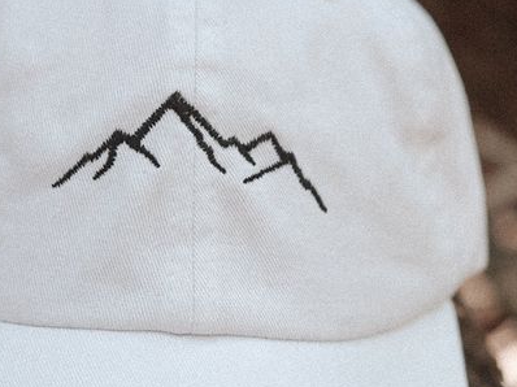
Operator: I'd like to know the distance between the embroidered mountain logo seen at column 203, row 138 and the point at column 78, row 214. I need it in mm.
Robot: 39 millimetres
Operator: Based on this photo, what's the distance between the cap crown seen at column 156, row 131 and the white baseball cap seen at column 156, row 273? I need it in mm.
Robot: 38 millimetres
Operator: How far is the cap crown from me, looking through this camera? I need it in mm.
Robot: 532 millimetres
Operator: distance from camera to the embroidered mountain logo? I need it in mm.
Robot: 532 millimetres
